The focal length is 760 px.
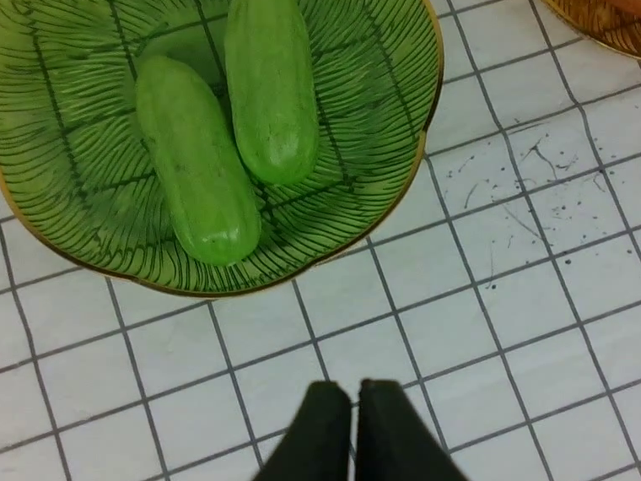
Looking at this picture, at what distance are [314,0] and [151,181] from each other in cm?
14.4

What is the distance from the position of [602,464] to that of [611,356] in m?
0.06

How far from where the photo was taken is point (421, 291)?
422 millimetres

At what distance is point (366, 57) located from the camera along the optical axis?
0.45m

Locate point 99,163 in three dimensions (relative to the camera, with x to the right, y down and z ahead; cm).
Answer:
(-12.3, -4.3, 43.1)

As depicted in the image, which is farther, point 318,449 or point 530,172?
point 530,172

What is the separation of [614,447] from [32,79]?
376mm

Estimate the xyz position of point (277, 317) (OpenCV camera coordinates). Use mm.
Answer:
(-24, 42, 418)

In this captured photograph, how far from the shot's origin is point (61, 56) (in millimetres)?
439

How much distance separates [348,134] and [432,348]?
5.11 inches

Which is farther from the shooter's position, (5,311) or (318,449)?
(5,311)

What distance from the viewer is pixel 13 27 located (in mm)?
424

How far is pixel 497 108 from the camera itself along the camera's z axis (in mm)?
443

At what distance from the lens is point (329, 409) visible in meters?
0.10

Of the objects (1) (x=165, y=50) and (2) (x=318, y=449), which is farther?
(1) (x=165, y=50)

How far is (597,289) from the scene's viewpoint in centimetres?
42.2

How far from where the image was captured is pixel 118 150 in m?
0.43
